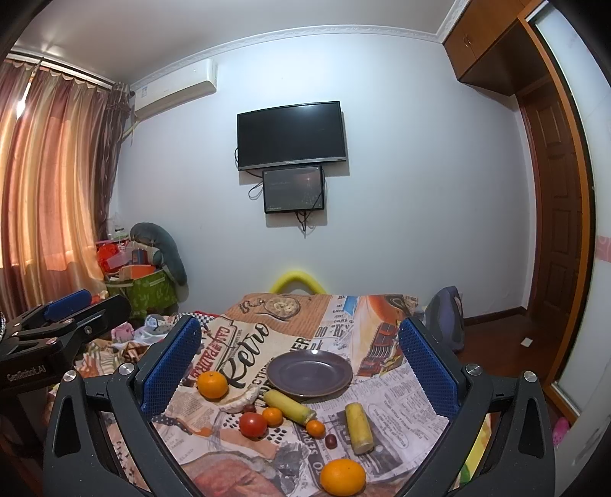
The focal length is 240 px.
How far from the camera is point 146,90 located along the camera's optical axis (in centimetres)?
141.0

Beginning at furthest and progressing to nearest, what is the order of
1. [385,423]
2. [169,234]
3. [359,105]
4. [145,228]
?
[169,234]
[145,228]
[359,105]
[385,423]

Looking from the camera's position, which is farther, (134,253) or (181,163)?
(181,163)

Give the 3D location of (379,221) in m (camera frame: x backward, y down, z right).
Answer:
(-1.504, -0.208, 0.537)

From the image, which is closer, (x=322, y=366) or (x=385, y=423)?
(x=385, y=423)

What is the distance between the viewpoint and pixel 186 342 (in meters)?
0.099

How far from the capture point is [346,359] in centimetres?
53.9

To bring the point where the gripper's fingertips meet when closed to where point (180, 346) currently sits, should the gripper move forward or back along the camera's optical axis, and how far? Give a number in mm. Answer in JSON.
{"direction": "back", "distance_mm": 35}

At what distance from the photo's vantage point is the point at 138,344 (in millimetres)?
659

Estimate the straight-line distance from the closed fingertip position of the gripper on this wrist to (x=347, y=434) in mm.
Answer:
341

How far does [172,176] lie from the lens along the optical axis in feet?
5.379

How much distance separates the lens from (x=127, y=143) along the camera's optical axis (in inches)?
65.11

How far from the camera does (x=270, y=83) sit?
1431mm

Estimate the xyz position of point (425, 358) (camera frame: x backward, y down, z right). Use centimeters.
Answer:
(-8.8, 4.8, 5.8)

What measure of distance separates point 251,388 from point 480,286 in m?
1.877

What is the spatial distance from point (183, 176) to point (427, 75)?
2.108m

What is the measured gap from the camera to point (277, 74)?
141.2cm

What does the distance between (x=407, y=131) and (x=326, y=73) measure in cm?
72.8

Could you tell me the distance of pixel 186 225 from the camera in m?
1.679

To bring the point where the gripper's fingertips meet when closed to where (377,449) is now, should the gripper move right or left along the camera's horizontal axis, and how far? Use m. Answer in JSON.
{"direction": "right", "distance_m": 0.126}

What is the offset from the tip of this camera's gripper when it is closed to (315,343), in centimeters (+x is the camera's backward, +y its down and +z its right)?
(-51.2, 22.0, 4.7)

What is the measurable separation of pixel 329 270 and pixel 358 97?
1260 mm

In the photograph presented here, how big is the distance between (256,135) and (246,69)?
26.57 inches

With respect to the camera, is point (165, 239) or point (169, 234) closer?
point (165, 239)

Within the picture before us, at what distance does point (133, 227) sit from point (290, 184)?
1.353 metres

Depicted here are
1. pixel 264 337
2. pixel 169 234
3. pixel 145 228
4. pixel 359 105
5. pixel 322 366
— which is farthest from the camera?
pixel 169 234

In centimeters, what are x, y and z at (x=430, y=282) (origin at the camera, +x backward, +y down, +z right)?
(-151.7, 21.2, 96.1)
